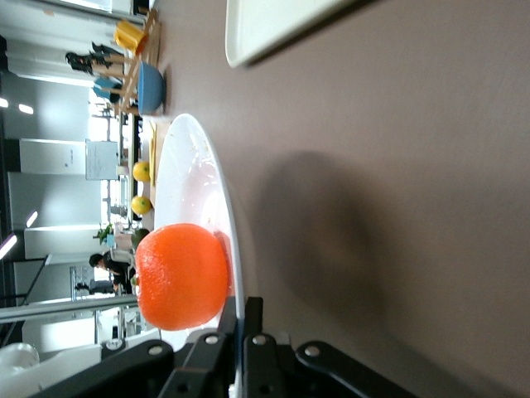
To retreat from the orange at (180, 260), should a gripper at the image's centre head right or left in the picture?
Right
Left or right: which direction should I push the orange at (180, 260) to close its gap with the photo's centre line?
Right
